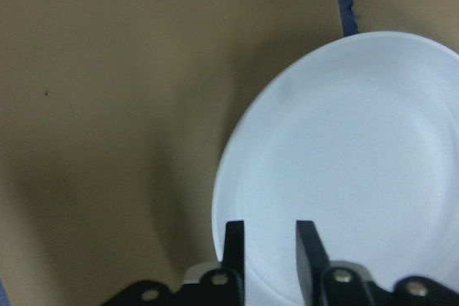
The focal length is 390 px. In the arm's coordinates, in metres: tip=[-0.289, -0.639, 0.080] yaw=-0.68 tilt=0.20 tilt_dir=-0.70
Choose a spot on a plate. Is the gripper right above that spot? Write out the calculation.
Plate: at (374, 140)
Going straight down, the gripper lands at: (236, 188)
Offset right in the picture ≈ 0.092 m
Offset up in the picture ≈ 0.023 m
Picture right, in the arm's axes = (cos(yaw), sin(yaw)) = (cos(-0.68), sin(-0.68)) = (0.778, -0.629)
Picture up, in the arm's axes = (-sin(yaw), cos(yaw)) = (0.629, 0.778)
Move = offset right × picture right + offset up × picture up = 0.092 × (0.778, -0.629) + 0.023 × (0.629, 0.778) = (0.086, -0.040) m
New position = tip + move = (-0.289, -0.639) + (0.086, -0.040) = (-0.203, -0.679) m
Distance to move = √(0.086² + (-0.040)²) = 0.095 m
Lined up (within 0.02 m)? 0.095 ≥ 0.02, so no
